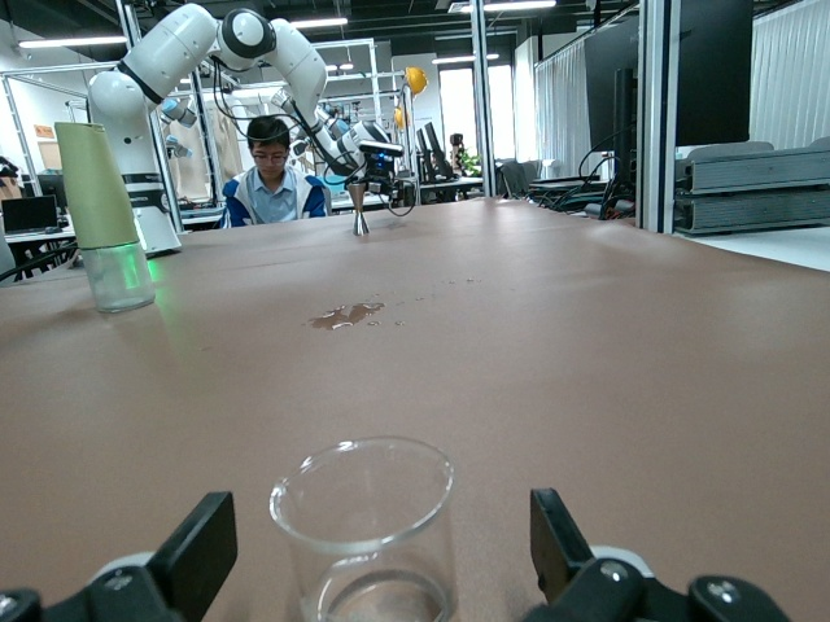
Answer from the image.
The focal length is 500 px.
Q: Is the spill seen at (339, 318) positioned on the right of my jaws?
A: Nope
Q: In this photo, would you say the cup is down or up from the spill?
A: Down
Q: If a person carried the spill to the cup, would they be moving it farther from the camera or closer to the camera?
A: Closer
